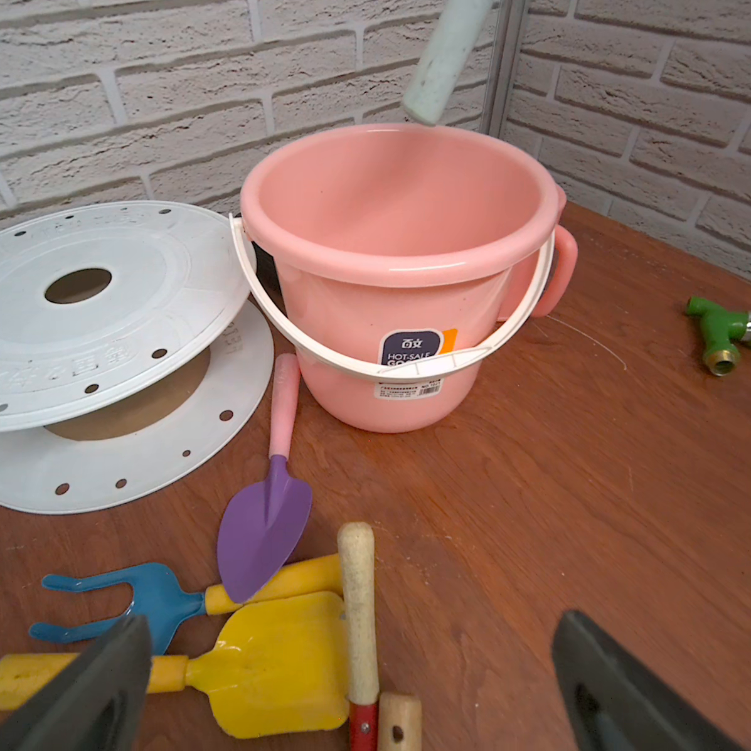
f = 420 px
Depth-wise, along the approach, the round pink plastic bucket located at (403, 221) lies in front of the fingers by 35.2 cm.
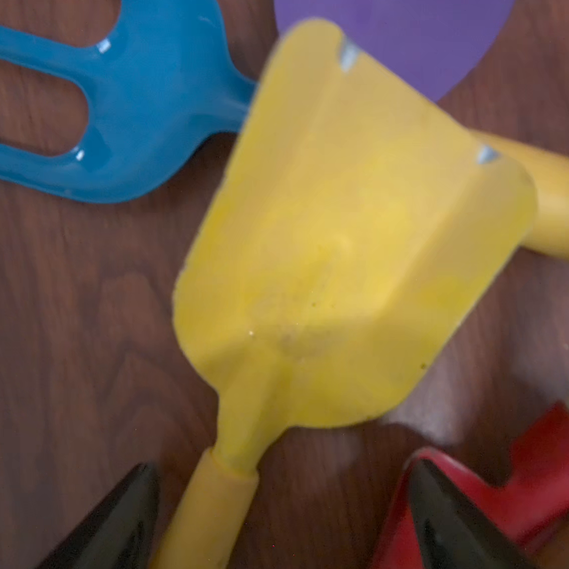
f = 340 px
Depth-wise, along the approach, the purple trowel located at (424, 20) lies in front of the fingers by 5.3 cm.
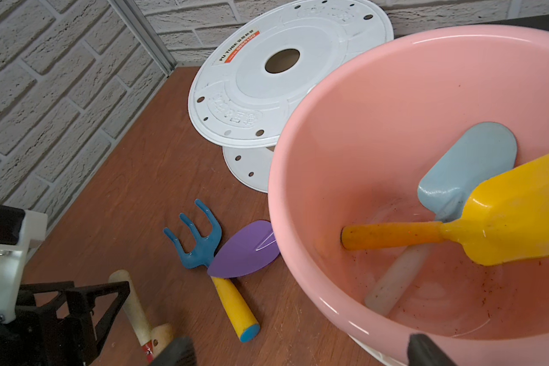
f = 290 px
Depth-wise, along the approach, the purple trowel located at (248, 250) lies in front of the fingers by 23.7 cm.
